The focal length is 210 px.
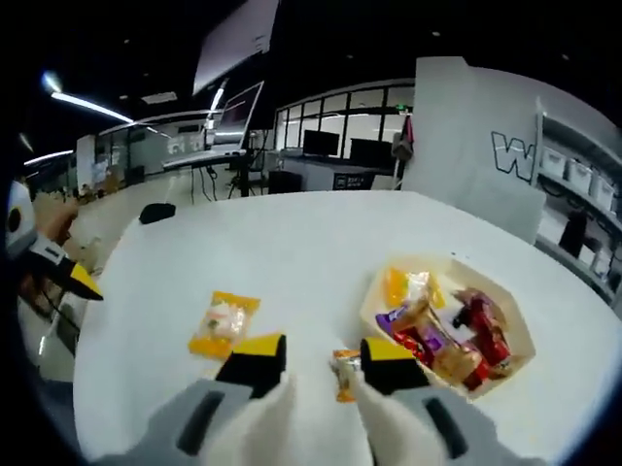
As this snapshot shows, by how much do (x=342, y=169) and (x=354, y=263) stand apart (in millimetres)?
1948

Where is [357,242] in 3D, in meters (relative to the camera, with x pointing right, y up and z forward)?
(0.062, 0.005, 0.349)

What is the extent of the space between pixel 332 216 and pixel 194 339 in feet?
1.252

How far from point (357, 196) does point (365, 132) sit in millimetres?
3457

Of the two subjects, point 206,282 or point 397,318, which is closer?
point 397,318

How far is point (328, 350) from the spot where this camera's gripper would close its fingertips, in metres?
0.042

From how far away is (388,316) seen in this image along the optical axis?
6.89 inches

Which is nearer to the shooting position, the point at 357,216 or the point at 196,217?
the point at 196,217

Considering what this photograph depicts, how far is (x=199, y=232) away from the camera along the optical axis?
322 millimetres

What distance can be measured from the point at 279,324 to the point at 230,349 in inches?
2.08

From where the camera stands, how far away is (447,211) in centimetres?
70.9

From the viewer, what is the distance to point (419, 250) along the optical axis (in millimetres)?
343

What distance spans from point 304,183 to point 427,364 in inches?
95.87

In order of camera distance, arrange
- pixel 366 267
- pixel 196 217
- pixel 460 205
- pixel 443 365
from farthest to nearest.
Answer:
pixel 460 205
pixel 196 217
pixel 366 267
pixel 443 365

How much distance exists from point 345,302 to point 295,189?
2405 millimetres

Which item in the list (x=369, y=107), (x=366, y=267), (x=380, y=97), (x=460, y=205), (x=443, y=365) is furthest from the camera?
(x=369, y=107)

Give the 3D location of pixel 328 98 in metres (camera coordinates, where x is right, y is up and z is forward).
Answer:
(0.185, 3.430, 3.877)

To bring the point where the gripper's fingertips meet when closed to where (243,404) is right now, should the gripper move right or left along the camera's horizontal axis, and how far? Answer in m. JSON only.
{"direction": "left", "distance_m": 0.035}

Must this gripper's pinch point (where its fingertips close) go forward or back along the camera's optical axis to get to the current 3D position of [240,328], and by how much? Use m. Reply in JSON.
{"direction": "forward", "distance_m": 0.021}

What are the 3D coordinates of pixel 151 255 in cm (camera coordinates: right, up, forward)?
(-26.4, -1.7, 23.5)

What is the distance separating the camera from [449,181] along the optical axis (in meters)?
1.935

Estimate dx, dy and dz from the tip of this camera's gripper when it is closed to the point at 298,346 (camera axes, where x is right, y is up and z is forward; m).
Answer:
(-0.030, -0.029, 0.028)

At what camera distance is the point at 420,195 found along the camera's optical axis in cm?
92.5

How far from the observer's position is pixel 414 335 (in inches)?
5.63

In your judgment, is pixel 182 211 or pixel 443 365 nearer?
pixel 443 365

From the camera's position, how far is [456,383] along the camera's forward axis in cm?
10.7

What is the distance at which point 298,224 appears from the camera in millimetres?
393
